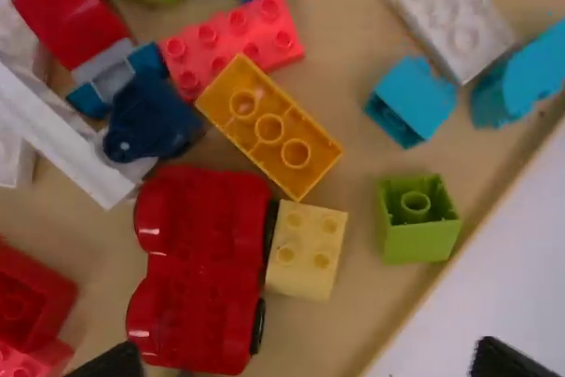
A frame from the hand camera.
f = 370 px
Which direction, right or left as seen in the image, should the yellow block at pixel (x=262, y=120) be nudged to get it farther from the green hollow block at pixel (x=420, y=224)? Left
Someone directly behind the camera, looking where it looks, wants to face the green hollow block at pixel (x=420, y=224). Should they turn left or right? Right
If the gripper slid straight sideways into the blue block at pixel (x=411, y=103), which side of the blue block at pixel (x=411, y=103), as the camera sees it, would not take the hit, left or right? Right
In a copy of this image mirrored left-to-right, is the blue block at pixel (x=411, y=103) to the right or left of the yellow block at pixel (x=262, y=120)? Left
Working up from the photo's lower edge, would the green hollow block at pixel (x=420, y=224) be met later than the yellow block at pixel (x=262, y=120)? No
